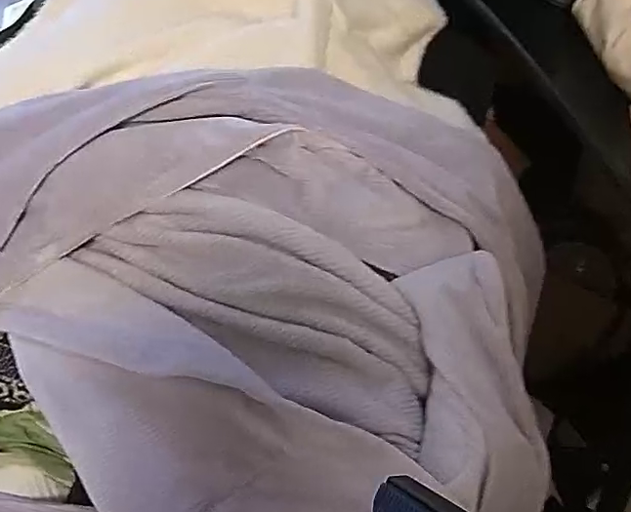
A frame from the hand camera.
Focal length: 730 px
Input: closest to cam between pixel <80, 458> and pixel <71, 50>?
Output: pixel <80, 458>
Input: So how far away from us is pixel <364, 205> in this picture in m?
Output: 0.459 m
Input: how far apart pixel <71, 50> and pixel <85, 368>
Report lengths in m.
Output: 0.254 m
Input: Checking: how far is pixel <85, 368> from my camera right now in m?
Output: 0.423 m
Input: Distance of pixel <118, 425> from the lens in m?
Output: 0.402 m
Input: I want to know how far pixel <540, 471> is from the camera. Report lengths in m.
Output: 0.408 m
